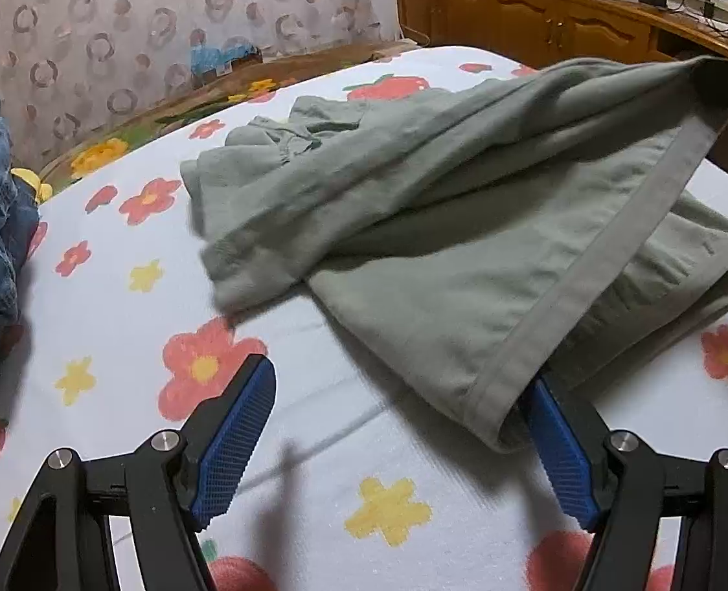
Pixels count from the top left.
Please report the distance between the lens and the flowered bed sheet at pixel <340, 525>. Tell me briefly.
Around 0.117 m.
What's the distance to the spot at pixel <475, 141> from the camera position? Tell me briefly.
I'd say 0.138 m.
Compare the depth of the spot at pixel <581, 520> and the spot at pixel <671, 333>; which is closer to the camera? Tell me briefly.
The closer one is the spot at pixel <581, 520>.
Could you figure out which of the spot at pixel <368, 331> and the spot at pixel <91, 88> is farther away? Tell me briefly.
The spot at pixel <91, 88> is further away.
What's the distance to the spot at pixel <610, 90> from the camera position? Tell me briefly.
I'd say 0.111 m.
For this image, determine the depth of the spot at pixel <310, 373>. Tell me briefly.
0.156 m from the camera.
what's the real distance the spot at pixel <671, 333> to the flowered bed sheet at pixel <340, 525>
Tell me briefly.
Around 0.156 m, point to point.
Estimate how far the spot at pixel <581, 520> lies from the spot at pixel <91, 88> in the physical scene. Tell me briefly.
roughly 2.144 m
